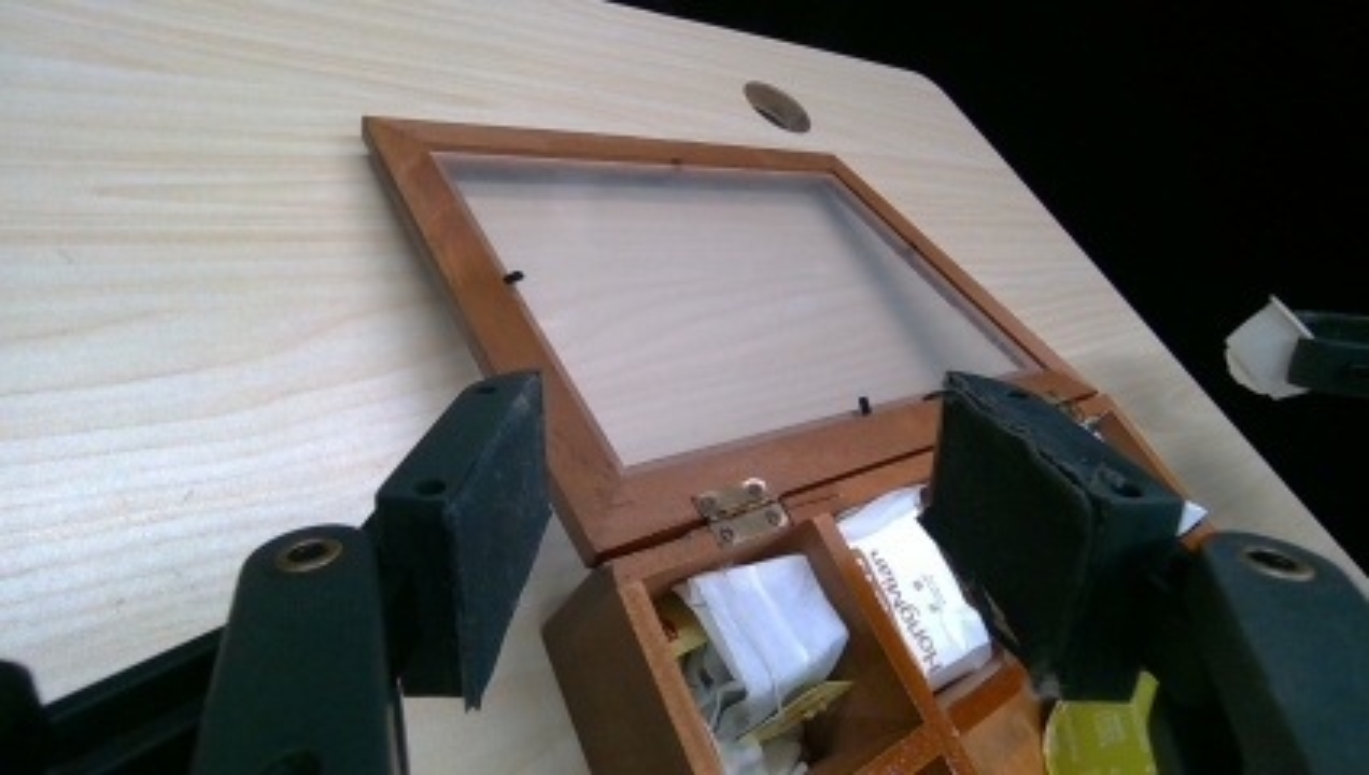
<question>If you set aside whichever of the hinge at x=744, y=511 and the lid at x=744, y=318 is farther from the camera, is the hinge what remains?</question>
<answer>yes</answer>
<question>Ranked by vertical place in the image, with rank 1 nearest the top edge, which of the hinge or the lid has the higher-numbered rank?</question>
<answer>the hinge</answer>
